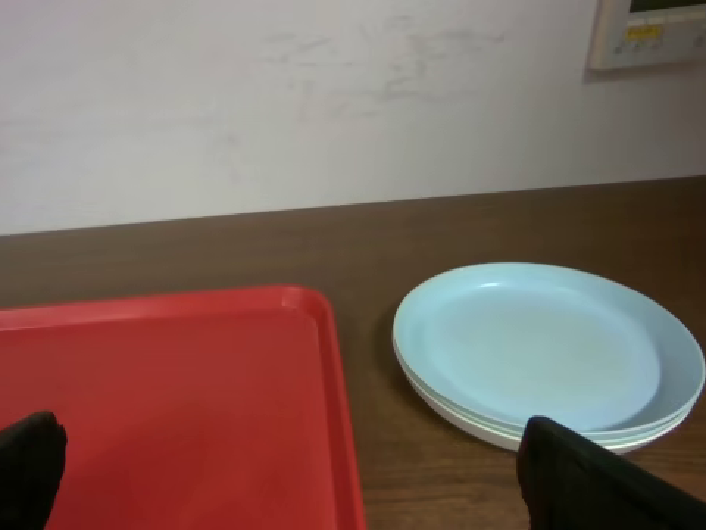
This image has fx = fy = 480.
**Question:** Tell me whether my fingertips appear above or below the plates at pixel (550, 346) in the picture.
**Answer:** below

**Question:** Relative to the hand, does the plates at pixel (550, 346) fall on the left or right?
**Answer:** right

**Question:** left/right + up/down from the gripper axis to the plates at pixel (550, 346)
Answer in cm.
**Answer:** right by 18.5 cm, down by 12.3 cm

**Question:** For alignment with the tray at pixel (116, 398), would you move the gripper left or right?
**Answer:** left

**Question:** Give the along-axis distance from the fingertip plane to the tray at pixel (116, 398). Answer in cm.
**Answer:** approximately 20.1 cm

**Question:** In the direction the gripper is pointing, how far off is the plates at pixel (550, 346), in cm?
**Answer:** approximately 21.3 cm

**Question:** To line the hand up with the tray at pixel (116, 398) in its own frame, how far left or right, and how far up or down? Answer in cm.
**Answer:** left by 12.6 cm, down by 16.1 cm

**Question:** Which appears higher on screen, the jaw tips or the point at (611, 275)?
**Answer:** the point at (611, 275)

